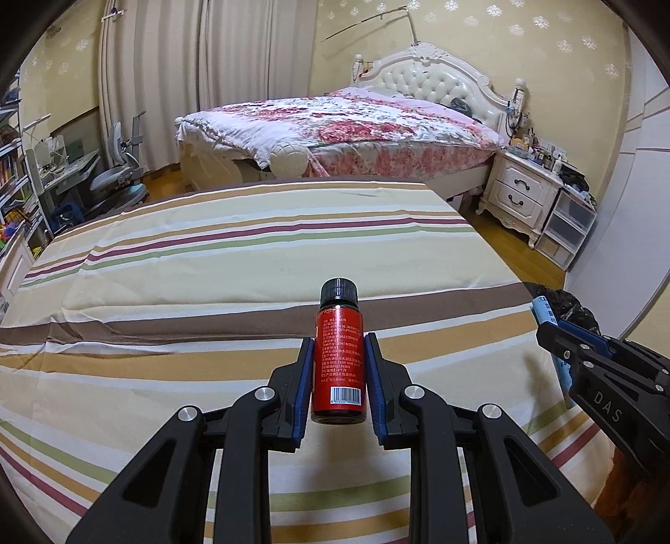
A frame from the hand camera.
Tell me the distance between the black screw cap at column 339, row 293 and the spot at pixel column 465, row 196. In inches, please. A rough figure will do. Answer in a sentence. Answer: distance from the black screw cap at column 339, row 293 to the spot at pixel column 465, row 196 is roughly 66 inches
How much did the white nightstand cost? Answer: I can't tell from the image.
Is it the case that the black screw cap at column 339, row 293 is closer to the camera than the spot at pixel column 488, row 168? Answer: Yes.
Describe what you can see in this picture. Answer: My black gripper jaws are on either side of a small red bottle on a striped cloth, with a bed, a nightstand and a desk area in the room behind.
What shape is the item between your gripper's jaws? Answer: Cylindrical, like a small bottle.
